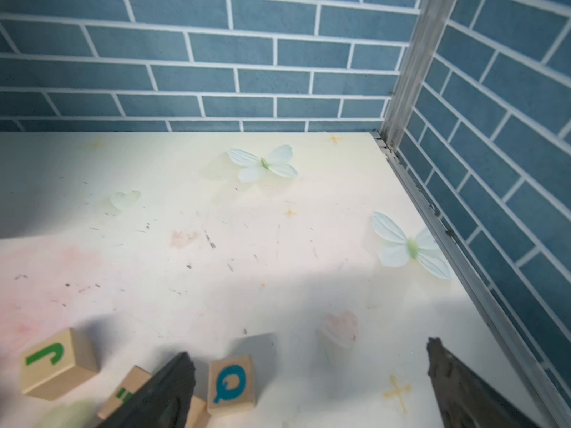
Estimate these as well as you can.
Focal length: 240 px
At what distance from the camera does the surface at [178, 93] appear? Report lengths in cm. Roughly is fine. ~40 cm
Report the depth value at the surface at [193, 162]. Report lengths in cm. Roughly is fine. ~37 cm
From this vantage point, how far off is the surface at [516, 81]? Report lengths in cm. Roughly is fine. ~25 cm
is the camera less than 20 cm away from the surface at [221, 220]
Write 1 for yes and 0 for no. 0
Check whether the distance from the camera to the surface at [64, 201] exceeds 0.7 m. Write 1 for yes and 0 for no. 0
